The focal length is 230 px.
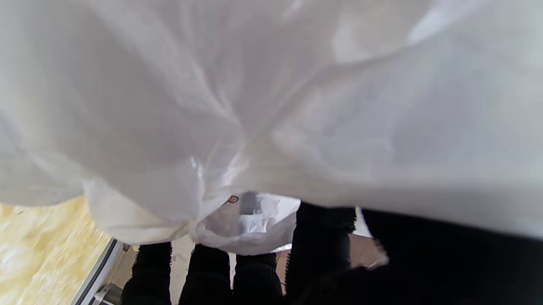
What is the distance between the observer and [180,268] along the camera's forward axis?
18.51 inches

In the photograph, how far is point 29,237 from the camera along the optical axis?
0.695ft

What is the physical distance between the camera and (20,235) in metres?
0.198

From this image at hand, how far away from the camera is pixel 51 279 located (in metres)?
0.278

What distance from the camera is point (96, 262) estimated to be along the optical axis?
0.419 meters

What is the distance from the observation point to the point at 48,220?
0.745ft

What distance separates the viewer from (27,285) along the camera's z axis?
0.772ft

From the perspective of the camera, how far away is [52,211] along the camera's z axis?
226mm

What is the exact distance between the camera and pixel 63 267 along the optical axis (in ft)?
0.996
